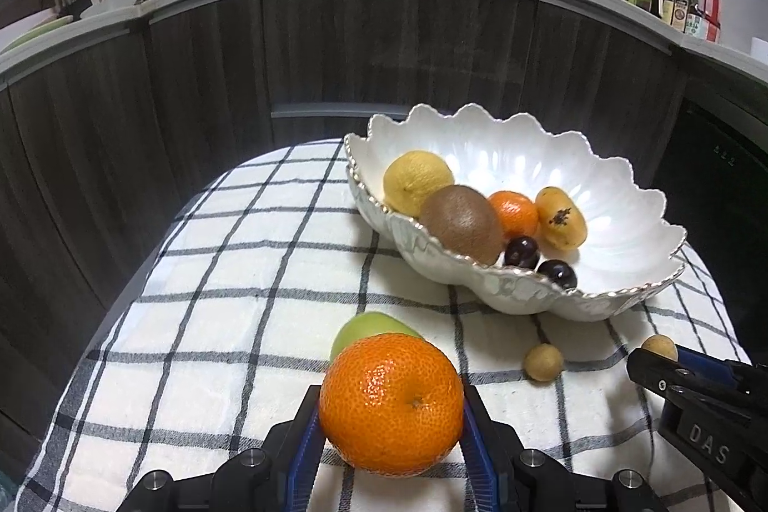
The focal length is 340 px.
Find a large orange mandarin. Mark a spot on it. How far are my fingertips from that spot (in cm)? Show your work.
Where the fingertips would meet: pixel (390, 395), depth: about 13.1 cm
Large orange mandarin: pixel (391, 403), depth: about 9.2 cm
Ahead = object depth - fingertip depth = 9.2 - 13.1 = -3.9 cm
Right of the fingertips: about 0.0 cm
Down from the fingertips: about -0.8 cm
Total distance = sqrt(ahead^2 + right^2 + down^2) = sqrt((-3.9)^2 + 0.0^2 + (-0.8)^2) = 4.0 cm
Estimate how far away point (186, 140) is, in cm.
77.2
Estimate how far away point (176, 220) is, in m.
0.285
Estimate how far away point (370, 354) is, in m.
0.100
